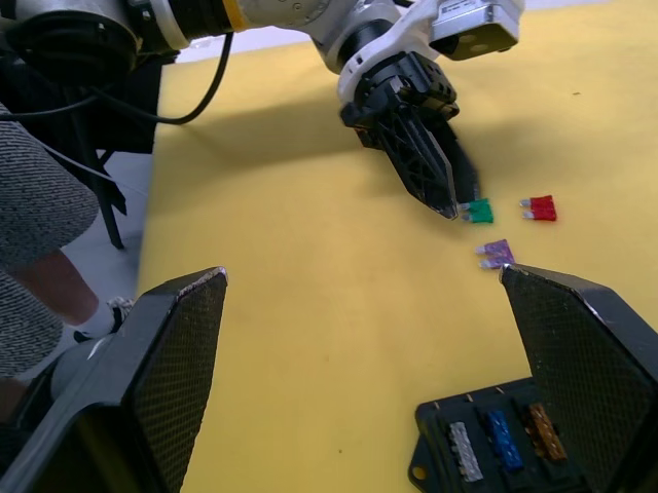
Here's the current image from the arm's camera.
I want to know how far point (x=507, y=400) is from the camera. I need it in m.
0.162 m
Along the viewing direction, how far away is point (x=200, y=333) in m?
0.084 m
Which is at a greater distance from the camera, point (x=172, y=328) or point (x=57, y=59)?
Point (x=57, y=59)
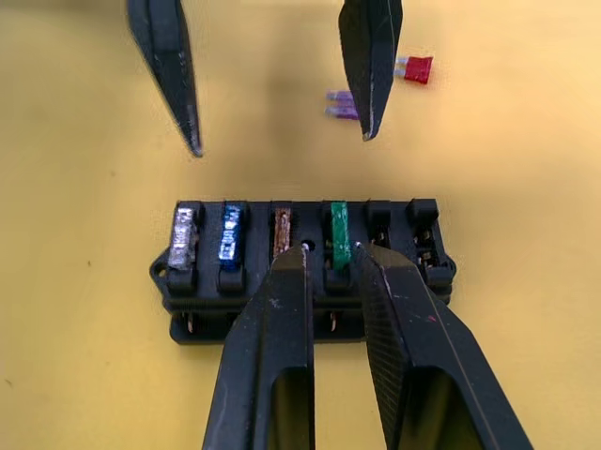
I want to know how far point (x=410, y=284) is from the camera. I need it in m.
0.072 m
Along the viewing direction, how far away is point (x=366, y=46) in m?
0.125 m
Which is at a greater distance from the camera, point (x=196, y=296) or point (x=127, y=292)?
Point (x=127, y=292)
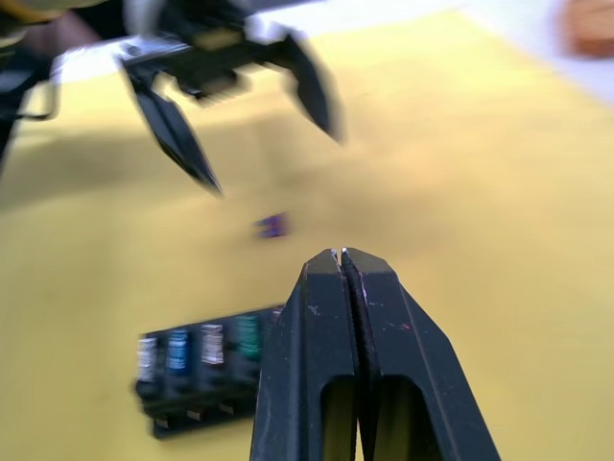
I want to know how far point (x=211, y=329) is from the camera. I need it in m.
0.184 m
Along the viewing direction, how far away is point (x=209, y=27) in m?
0.206 m
Which is at a greater distance from the camera, point (x=155, y=28) or point (x=225, y=371)?
Point (x=155, y=28)
